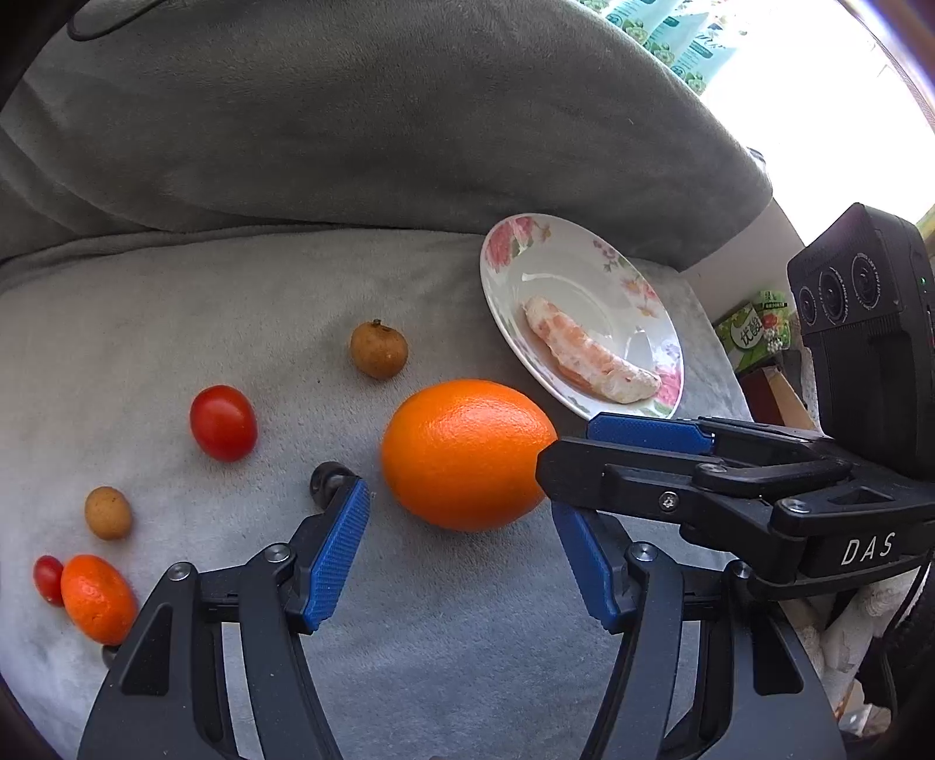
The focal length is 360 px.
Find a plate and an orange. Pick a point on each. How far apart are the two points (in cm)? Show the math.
Plate: at (530, 254), depth ≈ 25.2 cm
Orange: at (462, 444), depth ≈ 12.6 cm
Difference across the image ≈ 13.0 cm
Depth difference = 25.2 − 12.6 = 12.6 cm
Straight-line distance = √(difference across the image² + depth difference²) = √(13.0² + 12.6²) = 18.1 cm
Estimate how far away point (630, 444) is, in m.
0.152
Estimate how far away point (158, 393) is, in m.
0.133
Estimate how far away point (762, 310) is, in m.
0.544
